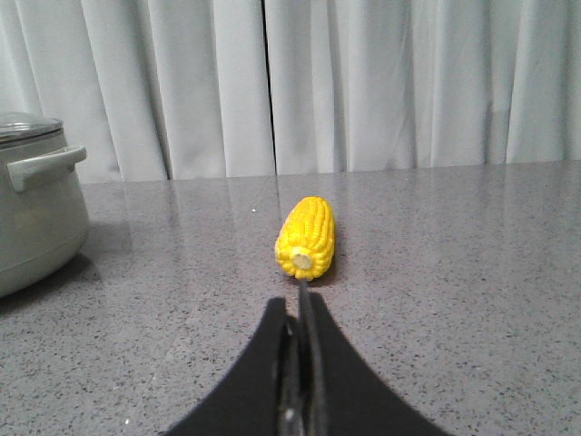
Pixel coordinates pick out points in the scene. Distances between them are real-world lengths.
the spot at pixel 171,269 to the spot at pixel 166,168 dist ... 421 mm
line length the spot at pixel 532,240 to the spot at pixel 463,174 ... 278 mm
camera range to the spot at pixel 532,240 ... 447 mm
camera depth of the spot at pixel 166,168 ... 826 mm
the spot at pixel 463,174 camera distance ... 709 mm
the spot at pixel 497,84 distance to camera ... 720 mm
